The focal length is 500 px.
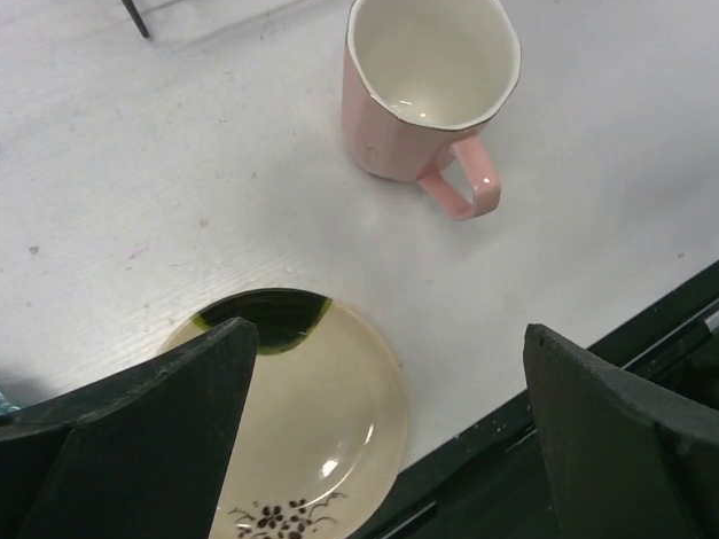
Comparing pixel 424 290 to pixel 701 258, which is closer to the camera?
pixel 424 290

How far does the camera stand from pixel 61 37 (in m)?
0.323

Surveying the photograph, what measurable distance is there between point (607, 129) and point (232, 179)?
0.269 m

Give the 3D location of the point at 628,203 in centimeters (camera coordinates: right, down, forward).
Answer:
(19.7, -4.8, 34.6)

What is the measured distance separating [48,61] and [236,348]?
28.2 cm

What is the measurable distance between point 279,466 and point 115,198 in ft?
0.613

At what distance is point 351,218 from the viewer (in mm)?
324

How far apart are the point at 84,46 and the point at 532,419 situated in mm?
371

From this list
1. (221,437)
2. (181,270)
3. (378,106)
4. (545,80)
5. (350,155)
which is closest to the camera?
(221,437)

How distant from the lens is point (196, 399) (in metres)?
0.112

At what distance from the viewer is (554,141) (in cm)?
34.7

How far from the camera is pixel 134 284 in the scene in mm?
304

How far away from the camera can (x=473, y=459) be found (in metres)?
0.309

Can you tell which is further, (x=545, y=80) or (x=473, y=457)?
(x=545, y=80)

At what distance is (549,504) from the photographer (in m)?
0.307

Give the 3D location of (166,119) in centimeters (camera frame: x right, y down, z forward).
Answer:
(-11.9, -9.3, 32.1)

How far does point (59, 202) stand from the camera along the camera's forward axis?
1.008 ft

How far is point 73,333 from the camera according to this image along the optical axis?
29.7 cm

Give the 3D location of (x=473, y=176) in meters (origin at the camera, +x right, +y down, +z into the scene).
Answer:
(0.054, -0.044, 0.232)

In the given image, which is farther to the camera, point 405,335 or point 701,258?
point 701,258

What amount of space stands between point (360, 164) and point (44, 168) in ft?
0.614

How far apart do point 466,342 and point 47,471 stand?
10.84 inches

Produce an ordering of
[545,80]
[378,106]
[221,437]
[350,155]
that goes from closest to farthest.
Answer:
[221,437] < [378,106] < [350,155] < [545,80]
